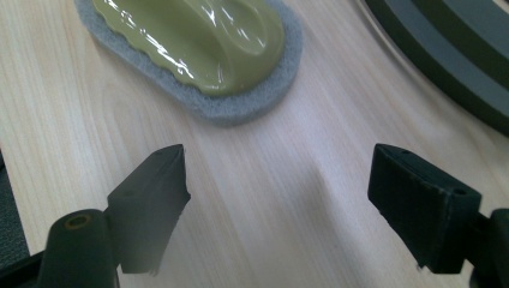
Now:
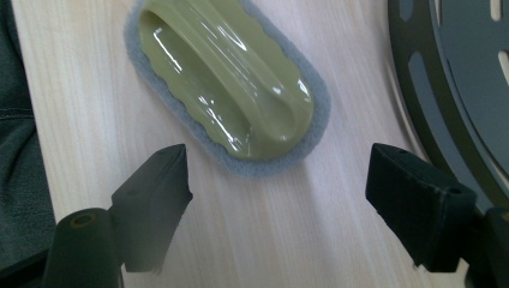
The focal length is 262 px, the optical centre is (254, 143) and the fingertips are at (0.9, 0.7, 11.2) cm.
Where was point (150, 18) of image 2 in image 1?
out of view
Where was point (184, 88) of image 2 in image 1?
[144, 35]
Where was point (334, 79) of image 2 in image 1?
[300, 12]
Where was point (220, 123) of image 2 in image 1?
[187, 61]
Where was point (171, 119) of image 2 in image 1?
[135, 78]
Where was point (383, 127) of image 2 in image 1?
[364, 52]
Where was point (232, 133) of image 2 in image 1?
[202, 69]
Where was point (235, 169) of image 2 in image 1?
[213, 110]
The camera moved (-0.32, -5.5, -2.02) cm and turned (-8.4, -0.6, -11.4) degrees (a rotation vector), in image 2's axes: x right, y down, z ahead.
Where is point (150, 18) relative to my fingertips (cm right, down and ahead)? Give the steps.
Match in image 1: out of view, so can't triangulate
Depth ~ 14.1 cm
Right of the camera = (x - centre x) * depth / focal length = (150 - 254) * 14.1 / 262 = -5.6 cm
Down from the camera = (y - centre y) * depth / focal length = (18 - 143) * 14.1 / 262 = -6.7 cm
From the fingertips = (right, down, depth) - fingertips = (-5.6, -6.7, 14.1) - (0.9, 0.7, 11.2) = (-6.5, -7.4, 2.9) cm
Would the fingertips close on that exact spot? no
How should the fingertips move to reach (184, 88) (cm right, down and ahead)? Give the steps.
Match in image 1: (144, 35)
Lens distortion: small
Corrected for the turn = (144, 35) rotated by (8.4, 0.6, 11.4) degrees = (168, -34)
Parallax in y = -34 - 88 = -122 px
Pixels from centre = -34 - 143 = -177 px
Depth = (focal length * move down - pixels from centre * move ahead) / parallax = (262 * (-5.5) - (-177) * (-2.02)) / (-122) = (-1441 - 357.54) / (-122) = -1798.54 / (-122) = 14.7 cm
Right of the camera = (x - centre x) * depth / focal length = (184 - 254) * 14.7 / 262 = -3.9 cm
Down from the camera = (y - centre y) * depth / focal length = (88 - 143) * 14.7 / 262 = -3.1 cm
From the fingertips = (right, down, depth) - fingertips = (-3.9, -3.1, 14.7) - (0.9, 0.7, 11.2) = (-4.8, -3.8, 3.5) cm
Would the fingertips close on that exact spot? no
